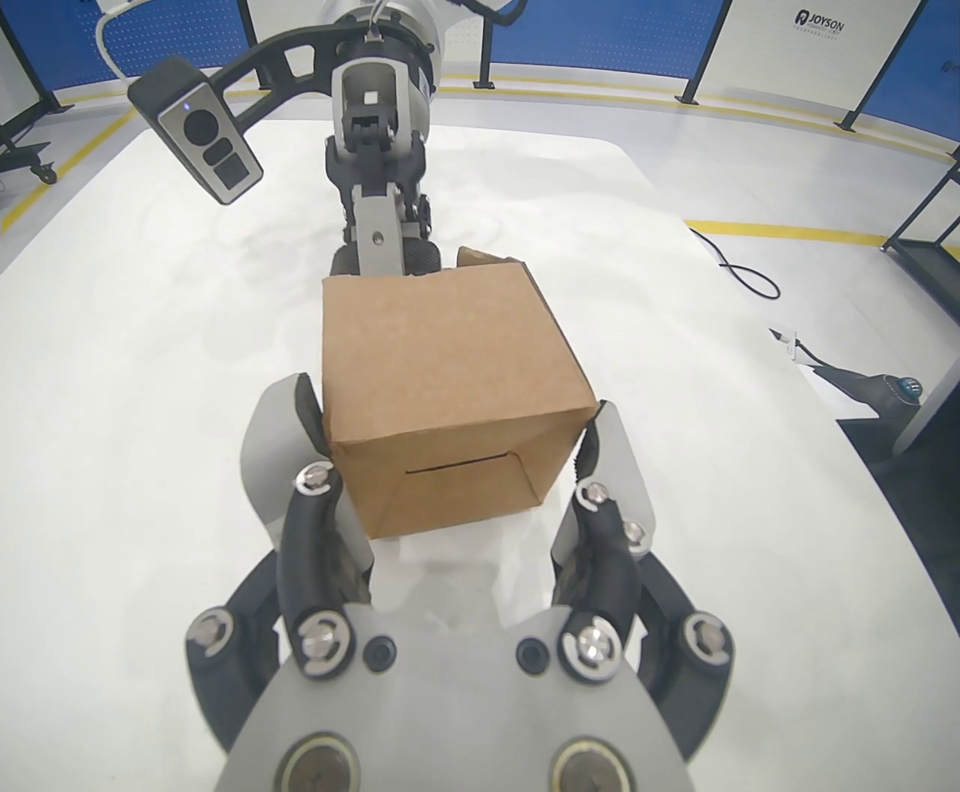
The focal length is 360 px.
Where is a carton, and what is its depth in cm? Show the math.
Location: (435, 353)
Opposite edges: (323, 417), (578, 360)
Apparent size = √((578 - 323)² + (417 - 360)²) = 261 px
Actual size ≈ 7.9 cm
Depth = focal length · actual size / apparent size = 360 · 7.9 / 261 = 10.9 cm
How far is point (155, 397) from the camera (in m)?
0.19
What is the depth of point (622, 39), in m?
2.21
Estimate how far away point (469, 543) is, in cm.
16.3
